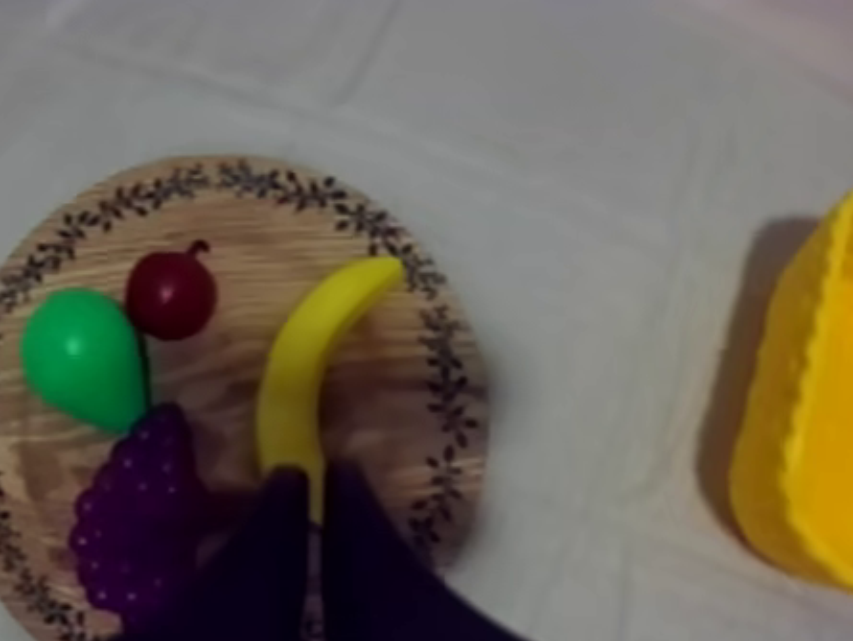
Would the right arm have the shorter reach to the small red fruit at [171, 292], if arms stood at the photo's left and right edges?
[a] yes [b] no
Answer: b
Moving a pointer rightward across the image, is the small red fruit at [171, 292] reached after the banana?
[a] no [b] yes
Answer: a
